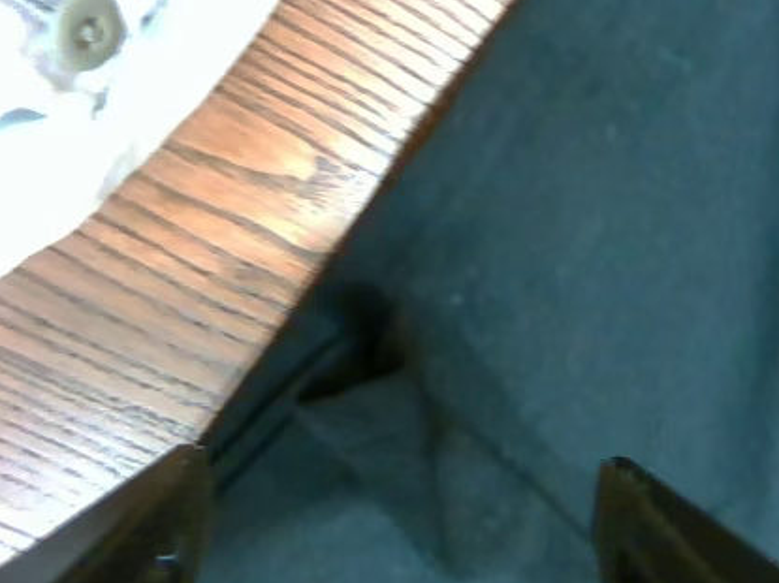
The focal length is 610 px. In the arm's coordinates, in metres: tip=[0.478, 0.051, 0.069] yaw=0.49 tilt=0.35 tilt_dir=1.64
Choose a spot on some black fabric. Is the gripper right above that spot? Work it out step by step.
Black fabric: pixel (682, 237)
Spot straight below the gripper: (363, 350)
Error right in the picture ≈ 0.092 m
Error up in the picture ≈ 0.030 m
Picture right, in the arm's axes = (cos(yaw), sin(yaw)) = (cos(0.49), sin(0.49)) = (0.882, 0.471)
Picture up, in the arm's axes = (-sin(yaw), cos(yaw)) = (-0.471, 0.882)
Move = error right × picture right + error up × picture up = 0.092 × (0.882, 0.471) + 0.030 × (-0.471, 0.882) = (0.067, 0.070) m
New position = tip + move = (0.478, 0.051) + (0.067, 0.070) = (0.545, 0.121) m
Length of the move = √(0.067² + 0.070²) = 0.097 m
Lined up (within 0.02 m)? 0.097 ≥ 0.02, so no
